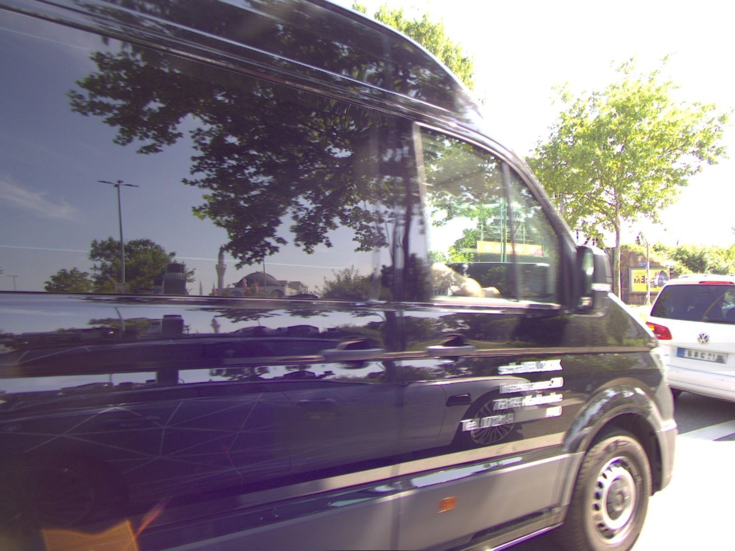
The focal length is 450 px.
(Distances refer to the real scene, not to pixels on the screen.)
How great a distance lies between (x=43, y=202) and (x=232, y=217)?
48 centimetres

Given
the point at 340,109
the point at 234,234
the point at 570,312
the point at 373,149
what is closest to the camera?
the point at 234,234

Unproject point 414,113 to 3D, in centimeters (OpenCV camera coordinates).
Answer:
(19, -61, 178)

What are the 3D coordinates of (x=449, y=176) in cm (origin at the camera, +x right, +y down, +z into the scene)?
(49, -57, 269)

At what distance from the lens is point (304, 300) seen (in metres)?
1.53

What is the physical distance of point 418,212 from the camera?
6.01ft

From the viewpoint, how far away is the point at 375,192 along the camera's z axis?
5.35 ft

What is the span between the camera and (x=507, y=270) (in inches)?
79.0

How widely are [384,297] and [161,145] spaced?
0.88 m

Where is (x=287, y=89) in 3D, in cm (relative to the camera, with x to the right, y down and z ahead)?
(-28, -63, 160)

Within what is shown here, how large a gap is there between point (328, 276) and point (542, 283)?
1264 millimetres

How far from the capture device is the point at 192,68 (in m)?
1.42

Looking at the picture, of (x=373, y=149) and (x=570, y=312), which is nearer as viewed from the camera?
(x=373, y=149)

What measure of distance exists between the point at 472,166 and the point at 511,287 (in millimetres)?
664

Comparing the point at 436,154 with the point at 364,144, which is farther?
the point at 436,154

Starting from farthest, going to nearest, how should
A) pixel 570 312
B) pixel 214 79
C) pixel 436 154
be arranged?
pixel 436 154
pixel 570 312
pixel 214 79

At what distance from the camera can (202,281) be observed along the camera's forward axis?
1393 mm

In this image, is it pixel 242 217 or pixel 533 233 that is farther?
pixel 533 233

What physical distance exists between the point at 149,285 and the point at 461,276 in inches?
50.4

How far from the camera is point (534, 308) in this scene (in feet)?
7.31

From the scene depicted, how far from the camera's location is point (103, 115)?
1.26 m

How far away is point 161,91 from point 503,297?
5.02 feet

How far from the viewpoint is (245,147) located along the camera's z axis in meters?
1.43
